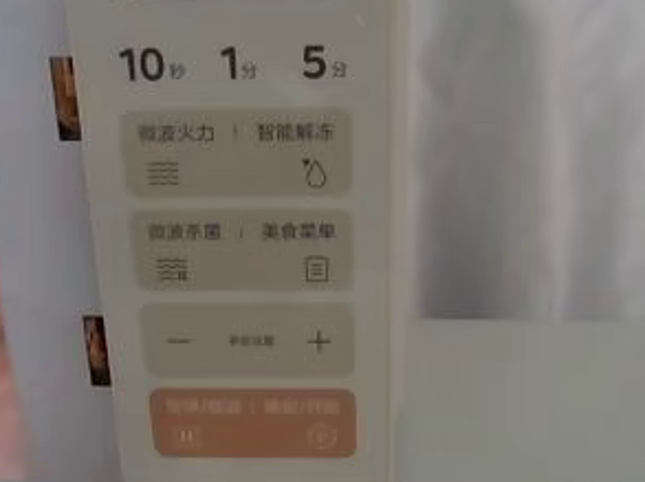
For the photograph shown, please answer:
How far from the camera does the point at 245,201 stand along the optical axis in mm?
223

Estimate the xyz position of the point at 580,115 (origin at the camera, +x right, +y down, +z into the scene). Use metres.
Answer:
(0.163, -0.079, 0.548)

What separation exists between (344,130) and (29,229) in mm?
87

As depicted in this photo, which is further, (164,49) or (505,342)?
(505,342)

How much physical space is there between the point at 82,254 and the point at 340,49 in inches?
3.42

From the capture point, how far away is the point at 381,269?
228 millimetres

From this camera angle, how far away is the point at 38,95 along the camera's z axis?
0.217 meters

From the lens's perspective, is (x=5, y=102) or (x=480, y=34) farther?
(x=480, y=34)

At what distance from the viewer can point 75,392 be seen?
24.5 centimetres

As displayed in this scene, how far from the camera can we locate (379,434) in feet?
0.807

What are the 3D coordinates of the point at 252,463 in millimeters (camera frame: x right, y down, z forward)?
(-20, 64, 250)

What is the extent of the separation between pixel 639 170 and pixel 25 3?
1.450 ft

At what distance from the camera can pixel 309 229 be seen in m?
0.225

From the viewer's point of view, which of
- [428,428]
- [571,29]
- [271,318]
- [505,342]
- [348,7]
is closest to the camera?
[348,7]

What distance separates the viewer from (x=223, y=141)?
21.8 centimetres

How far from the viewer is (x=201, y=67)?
212mm

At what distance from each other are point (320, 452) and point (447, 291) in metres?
0.359
